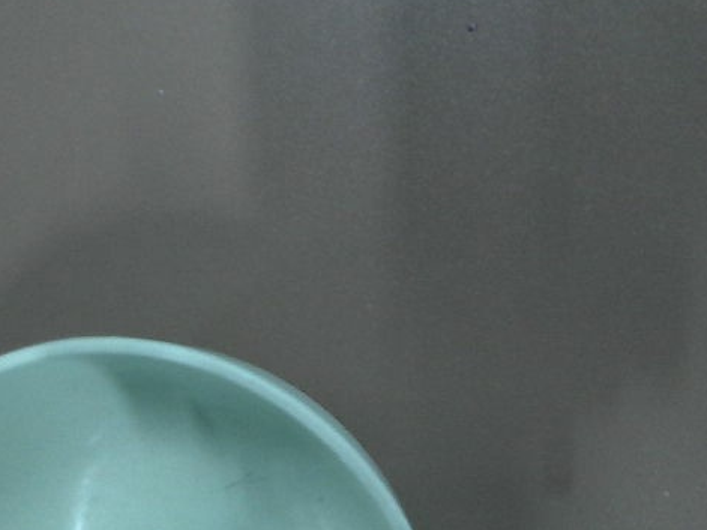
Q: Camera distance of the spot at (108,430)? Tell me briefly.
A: 0.185 meters or so.
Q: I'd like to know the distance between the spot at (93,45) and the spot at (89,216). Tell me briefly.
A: Looks like 0.048 meters.
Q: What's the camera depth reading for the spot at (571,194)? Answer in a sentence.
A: I'd estimate 0.182 meters.
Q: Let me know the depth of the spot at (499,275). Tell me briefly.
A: Roughly 0.186 meters.
